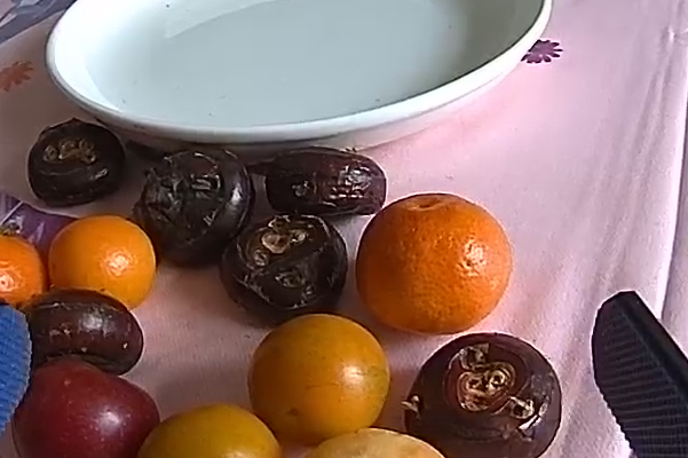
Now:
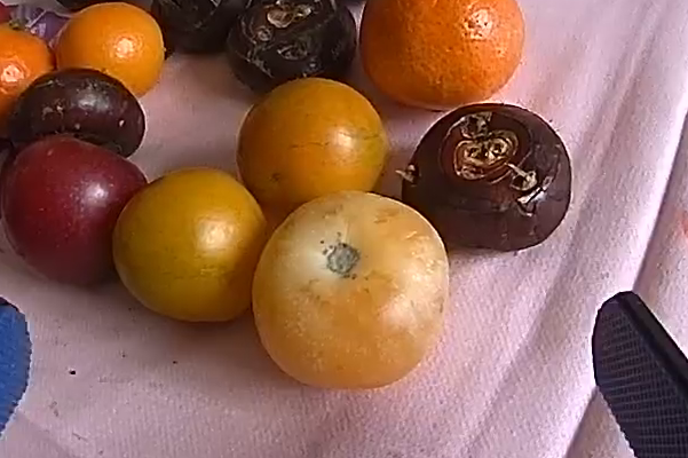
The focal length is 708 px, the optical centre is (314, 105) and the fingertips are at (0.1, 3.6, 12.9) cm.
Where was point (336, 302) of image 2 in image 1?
out of view
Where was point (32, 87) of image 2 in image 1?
[36, 306]
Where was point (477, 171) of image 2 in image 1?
[480, 402]
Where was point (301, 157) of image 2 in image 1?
[319, 397]
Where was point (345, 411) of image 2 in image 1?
out of view
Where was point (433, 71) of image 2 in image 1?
[433, 307]
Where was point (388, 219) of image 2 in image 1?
out of view
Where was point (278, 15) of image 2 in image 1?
[273, 240]
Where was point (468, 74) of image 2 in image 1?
[465, 308]
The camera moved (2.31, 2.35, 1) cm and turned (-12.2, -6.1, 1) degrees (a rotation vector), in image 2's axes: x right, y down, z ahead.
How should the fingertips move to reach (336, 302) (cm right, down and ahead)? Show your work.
Same point in image 1: out of view, so can't triangulate
Depth by eye: about 13.2 cm
Right of the camera = (x - centre x) * depth / focal length = (336 - 314) * 13.2 / 708 = 0.4 cm
Down from the camera = (y - centre y) * depth / focal length = (302 - 105) * 13.2 / 708 = 3.7 cm
From the fingertips = (right, down, depth) - fingertips = (0.4, 3.7, 13.2) - (0.1, 3.6, 12.9) = (0.3, 0.1, 0.3) cm
Between the fingers? yes
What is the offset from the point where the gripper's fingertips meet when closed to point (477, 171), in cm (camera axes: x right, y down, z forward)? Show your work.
Same point in image 1: (480, 402)
Lens distortion: too large to triangulate
Depth by eye: about 16.2 cm
Right of the camera = (x - centre x) * depth / focal length = (477 - 314) * 16.2 / 708 = 3.7 cm
Down from the camera = (y - centre y) * depth / focal length = (171 - 105) * 16.2 / 708 = 1.5 cm
From the fingertips = (right, down, depth) - fingertips = (3.7, 1.5, 16.2) - (0.1, 3.6, 12.9) = (3.6, -2.1, 3.3) cm
Between the fingers? no
